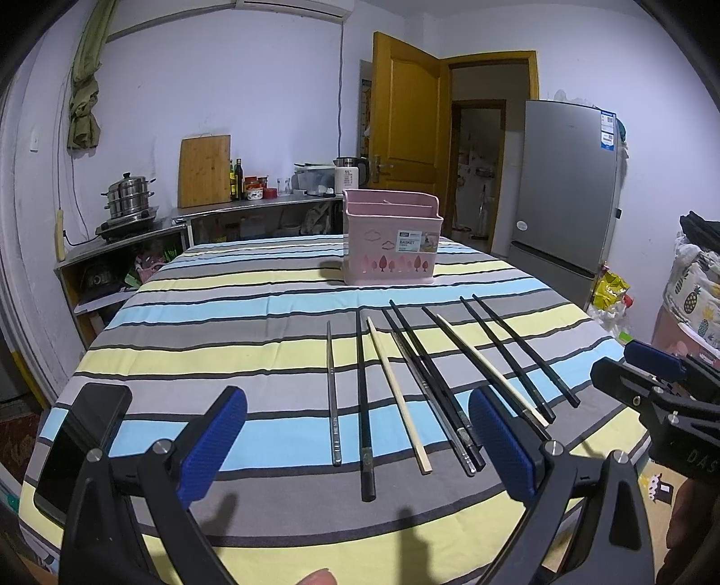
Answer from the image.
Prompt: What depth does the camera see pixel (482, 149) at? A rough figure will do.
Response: From the viewpoint of this photo, pixel (482, 149) is 3270 mm away.

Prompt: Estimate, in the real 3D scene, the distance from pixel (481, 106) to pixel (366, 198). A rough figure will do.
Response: Taking depth into account, pixel (481, 106) and pixel (366, 198) are 3391 mm apart.

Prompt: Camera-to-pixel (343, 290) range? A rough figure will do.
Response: Looking through the camera, pixel (343, 290) is about 389 mm away.

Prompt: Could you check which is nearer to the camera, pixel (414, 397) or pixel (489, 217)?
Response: Between pixel (414, 397) and pixel (489, 217), the one closer to the camera is pixel (414, 397).

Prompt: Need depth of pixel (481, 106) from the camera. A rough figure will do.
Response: The camera sees pixel (481, 106) at a depth of 2447 mm.

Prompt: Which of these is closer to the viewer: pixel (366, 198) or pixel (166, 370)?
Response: Looking at pixel (366, 198) and pixel (166, 370), the camera sits closer to pixel (166, 370).

